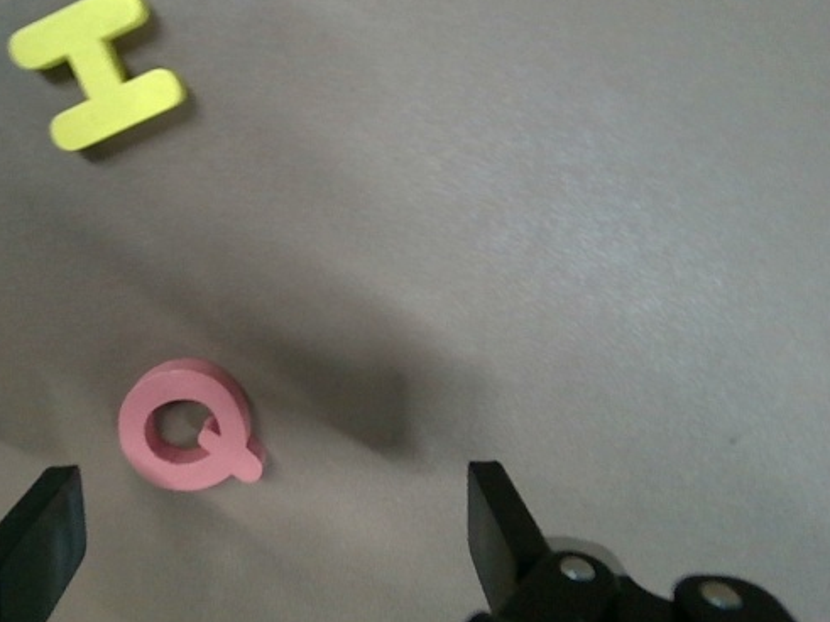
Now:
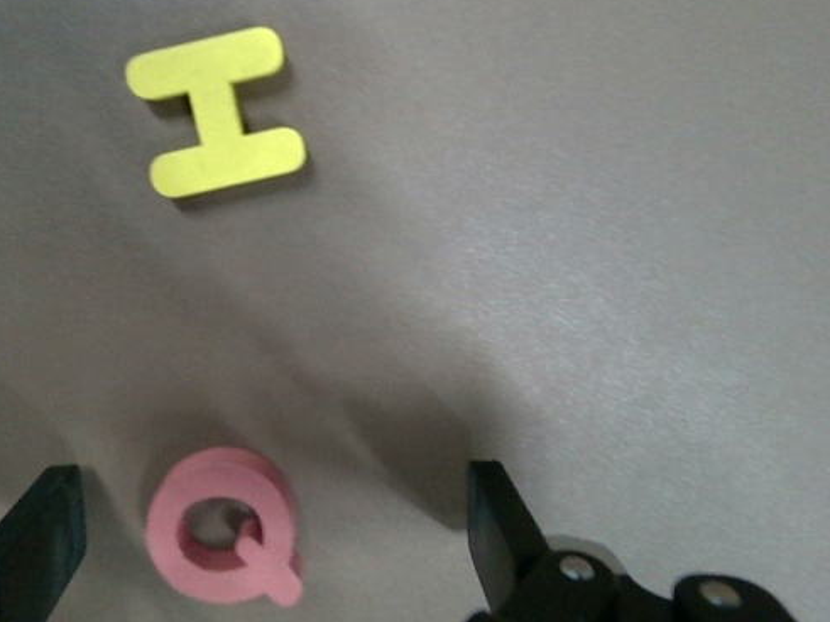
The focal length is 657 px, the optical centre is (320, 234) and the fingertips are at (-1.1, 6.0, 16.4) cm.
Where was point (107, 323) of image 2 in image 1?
[51, 273]
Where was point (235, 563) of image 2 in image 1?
[201, 454]
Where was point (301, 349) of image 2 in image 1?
[225, 271]
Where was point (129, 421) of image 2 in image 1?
[90, 354]
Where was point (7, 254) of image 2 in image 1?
out of view
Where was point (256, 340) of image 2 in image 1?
[184, 266]
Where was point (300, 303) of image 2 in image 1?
[212, 224]
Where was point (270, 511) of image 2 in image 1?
[220, 404]
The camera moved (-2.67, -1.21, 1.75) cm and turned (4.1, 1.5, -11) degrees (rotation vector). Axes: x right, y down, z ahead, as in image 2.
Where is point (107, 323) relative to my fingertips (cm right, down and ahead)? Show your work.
Same point in image 1: (51, 273)
Lens distortion: small
With the camera's turn undone = (51, 273) rotated by (-4.1, -1.5, 11) degrees = (23, 266)
Shift in x = 23 − 107 = -84 px
Pixels from centre = 23 − 320 = -297 px
Depth = (focal length × move right − pixels from centre × move ahead) / shift = (657 × (-2.67) − (-297) × 1.75) / (-84) = (-1754.19 − (-519.75)) / (-84) = -1234.44 / (-84) = 14.7 cm
Right of the camera = (x − centre x) × depth / focal length = (107 − 320) × 14.7 / 657 = -4.8 cm
Down from the camera = (y − centre y) × depth / focal length = (323 − 234) × 14.7 / 657 = 2.0 cm
From the fingertips = (right, down, depth) − fingertips = (-4.8, 2.0, 14.7) − (-1.1, 6.0, 16.4) = (-3.7, -4.0, -1.7) cm
Between the fingers? no
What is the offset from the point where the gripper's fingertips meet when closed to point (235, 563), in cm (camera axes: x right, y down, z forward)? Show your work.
Same point in image 1: (201, 454)
Lens distortion: small
With the camera's turn undone = (201, 454) rotated by (-4.1, -1.5, 11) degrees = (134, 479)
Shift in x = 134 − 235 = -101 px
Pixels from centre = 134 − 320 = -186 px
Depth = (focal length × move right − pixels from centre × move ahead) / shift = (657 × (-2.67) − (-186) × 1.75) / (-101) = (-1754.19 − (-325.5)) / (-101) = -1428.69 / (-101) = 14.1 cm
Right of the camera = (x − centre x) × depth / focal length = (235 − 320) × 14.1 / 657 = -1.8 cm
Down from the camera = (y − centre y) × depth / focal length = (563 − 234) × 14.1 / 657 = 7.1 cm
From the fingertips = (right, down, depth) − fingertips = (-1.8, 7.1, 14.1) − (-1.1, 6.0, 16.4) = (-0.7, 1.1, -2.3) cm
Between the fingers? yes
